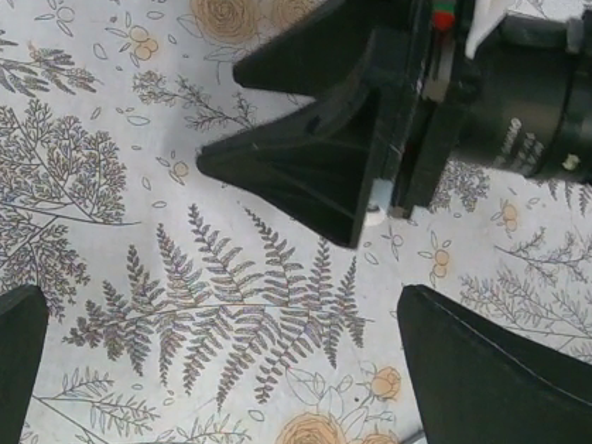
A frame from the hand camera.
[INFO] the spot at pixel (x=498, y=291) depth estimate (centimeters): 38.2
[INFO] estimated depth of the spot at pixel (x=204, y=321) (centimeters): 29.9
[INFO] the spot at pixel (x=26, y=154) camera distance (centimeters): 27.2
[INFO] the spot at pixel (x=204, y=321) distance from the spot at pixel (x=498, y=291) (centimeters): 18.6
